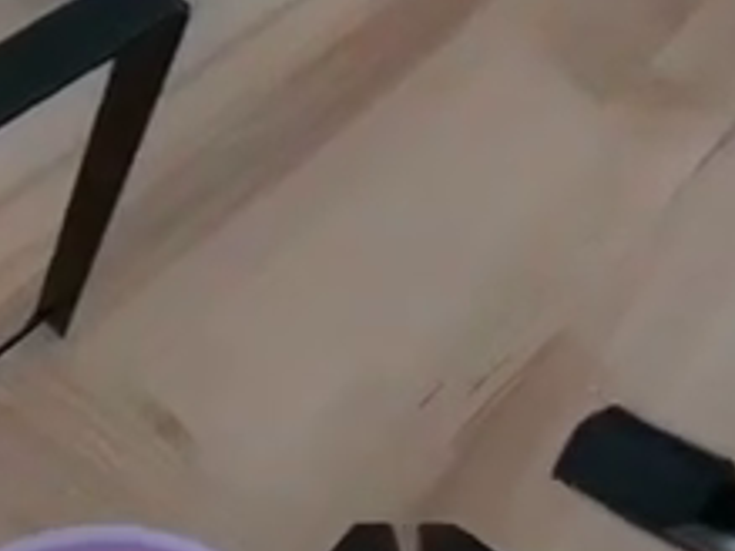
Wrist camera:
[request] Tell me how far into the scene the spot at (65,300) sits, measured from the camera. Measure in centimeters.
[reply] 27.9 centimeters, roughly.
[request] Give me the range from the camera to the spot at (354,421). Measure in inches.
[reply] The depth is 14.3 inches.
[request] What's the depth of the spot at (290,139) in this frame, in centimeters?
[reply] About 40.7 centimeters from the camera.
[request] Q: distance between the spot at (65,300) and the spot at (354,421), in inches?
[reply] Looks like 4.7 inches.
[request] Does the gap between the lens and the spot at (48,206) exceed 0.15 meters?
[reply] yep
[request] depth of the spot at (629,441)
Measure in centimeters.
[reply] The depth is 23.8 centimeters.
